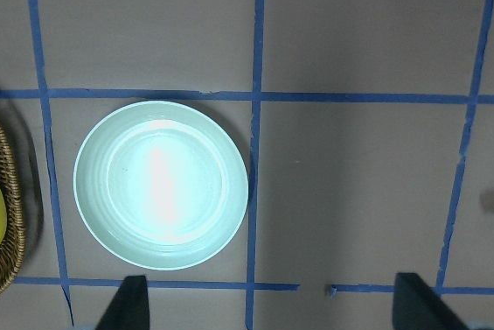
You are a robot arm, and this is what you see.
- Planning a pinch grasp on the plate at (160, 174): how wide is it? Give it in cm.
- 19.6 cm.
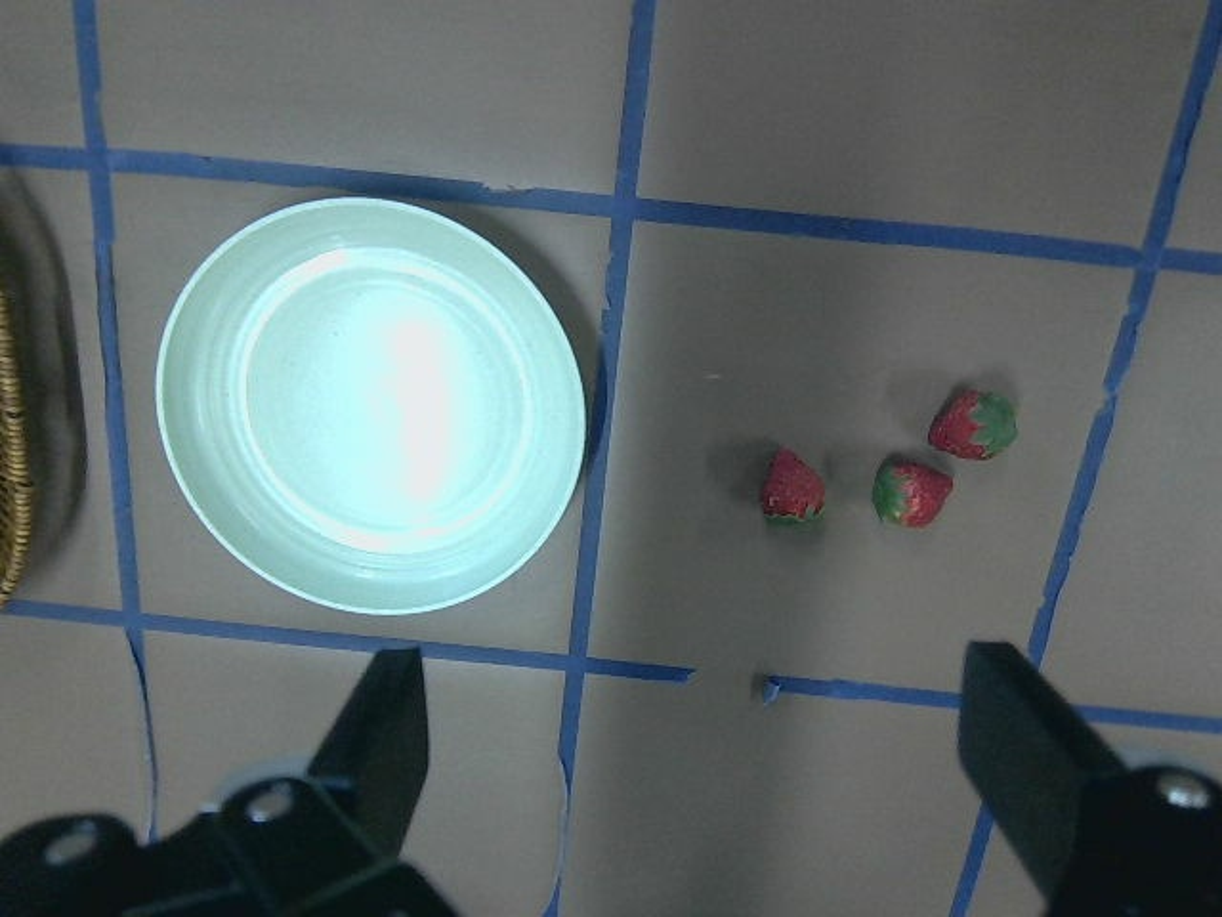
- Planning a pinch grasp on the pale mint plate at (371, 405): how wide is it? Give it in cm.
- 19.5 cm.
